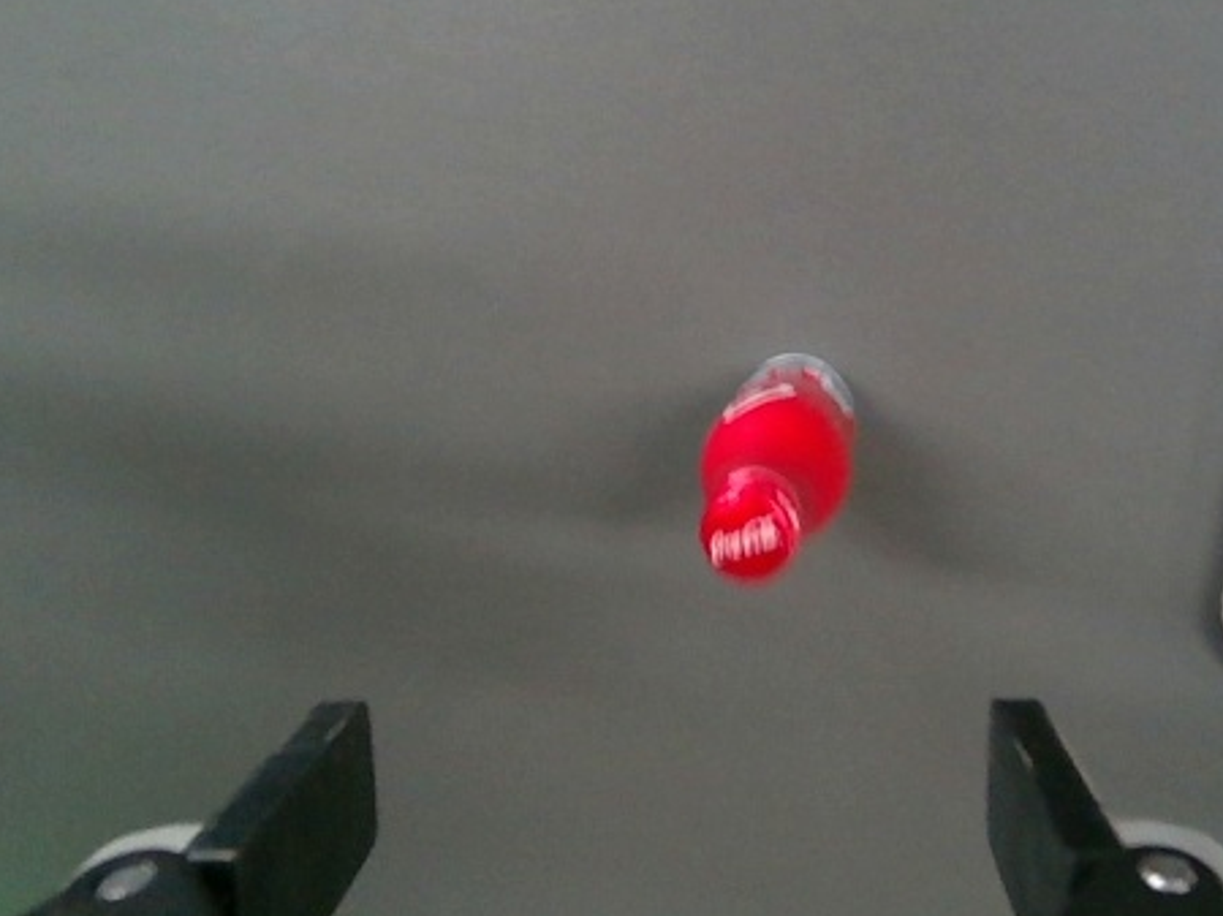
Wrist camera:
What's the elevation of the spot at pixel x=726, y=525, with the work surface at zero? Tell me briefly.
Its height is 0.185 metres.
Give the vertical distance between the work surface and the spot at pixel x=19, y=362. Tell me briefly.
It's 0.000 metres up.
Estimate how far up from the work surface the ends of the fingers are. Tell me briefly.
The drop is 0.314 metres.
